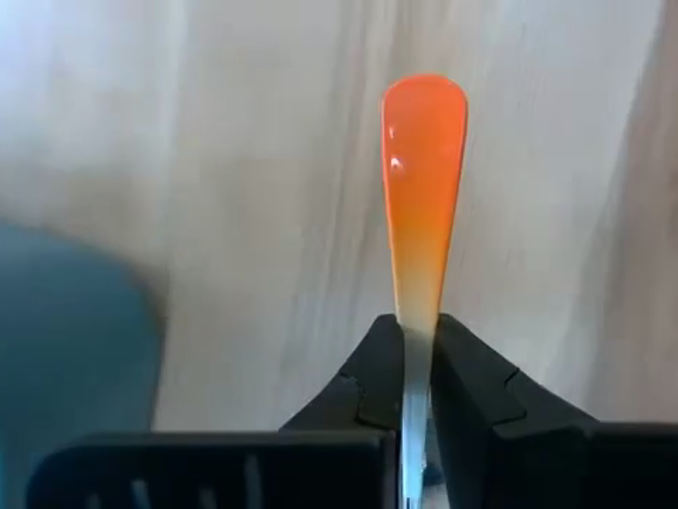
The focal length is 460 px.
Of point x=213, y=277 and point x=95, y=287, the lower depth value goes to point x=95, y=287.
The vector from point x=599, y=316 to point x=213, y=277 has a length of twelve centimetres.
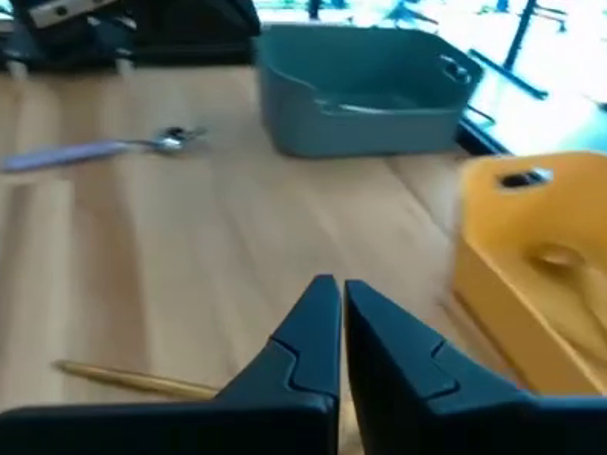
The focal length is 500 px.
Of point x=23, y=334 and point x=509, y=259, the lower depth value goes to point x=23, y=334.
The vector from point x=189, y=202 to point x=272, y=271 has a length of ten centimetres.
